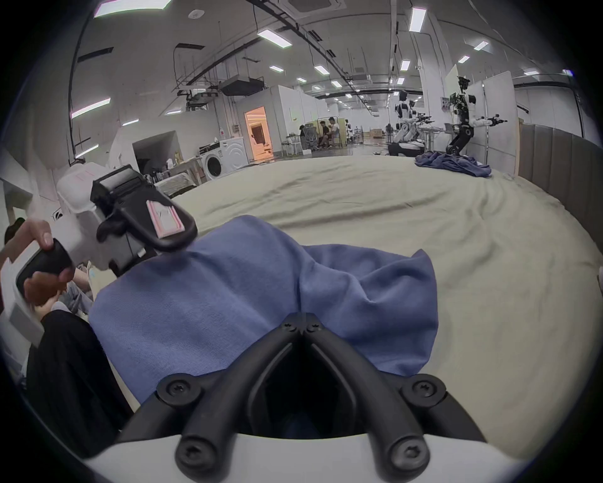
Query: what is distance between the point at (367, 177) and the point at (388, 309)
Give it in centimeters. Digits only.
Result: 41.6
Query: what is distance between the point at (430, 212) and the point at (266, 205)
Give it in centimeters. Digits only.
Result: 29.5
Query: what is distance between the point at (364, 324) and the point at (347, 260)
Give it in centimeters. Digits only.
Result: 6.8
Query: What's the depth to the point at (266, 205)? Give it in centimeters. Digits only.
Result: 34.4
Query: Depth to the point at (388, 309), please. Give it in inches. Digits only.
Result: 3.7
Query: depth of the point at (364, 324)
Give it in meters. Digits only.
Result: 0.095
